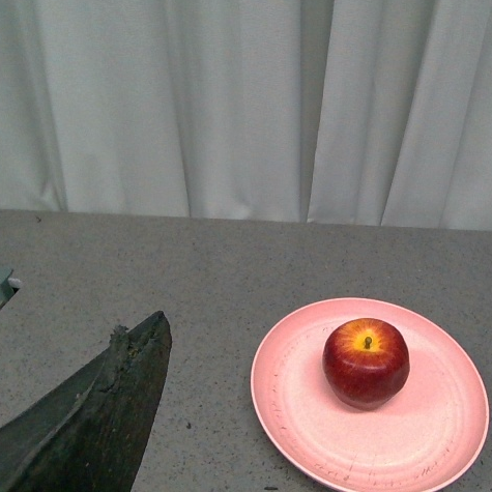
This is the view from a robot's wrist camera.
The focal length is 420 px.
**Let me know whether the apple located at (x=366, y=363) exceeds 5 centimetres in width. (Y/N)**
Y

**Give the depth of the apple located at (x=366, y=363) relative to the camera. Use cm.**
36.0 centimetres

